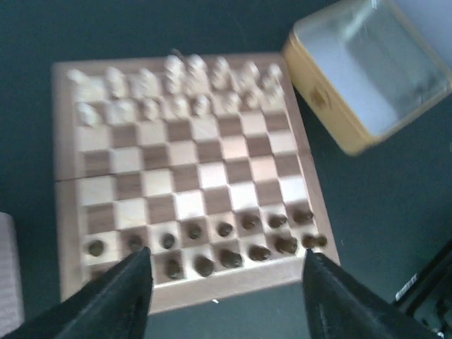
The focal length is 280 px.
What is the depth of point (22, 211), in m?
0.290
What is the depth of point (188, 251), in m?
0.287
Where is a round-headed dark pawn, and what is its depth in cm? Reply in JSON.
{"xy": [203, 264], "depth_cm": 28.2}
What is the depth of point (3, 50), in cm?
33.5
